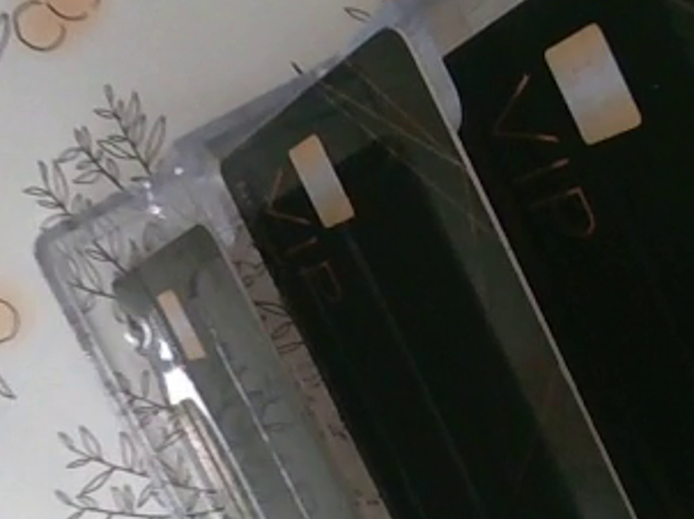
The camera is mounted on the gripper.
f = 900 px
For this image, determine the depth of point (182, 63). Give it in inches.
6.2
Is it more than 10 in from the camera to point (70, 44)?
no
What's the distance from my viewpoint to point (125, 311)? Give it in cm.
15.6
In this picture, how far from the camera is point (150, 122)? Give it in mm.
157
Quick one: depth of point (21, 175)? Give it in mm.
154
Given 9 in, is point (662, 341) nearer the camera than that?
yes
